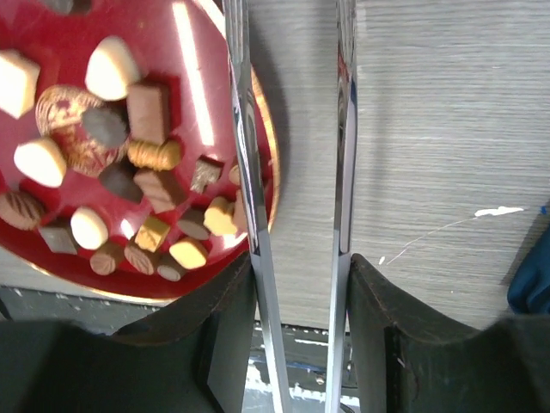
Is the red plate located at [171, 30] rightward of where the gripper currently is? No.
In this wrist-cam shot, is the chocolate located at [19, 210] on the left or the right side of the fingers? Left.
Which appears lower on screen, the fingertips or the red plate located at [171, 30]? The fingertips.
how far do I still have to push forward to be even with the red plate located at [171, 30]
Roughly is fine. Approximately 13 cm.
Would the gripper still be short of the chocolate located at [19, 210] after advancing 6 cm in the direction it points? Yes.
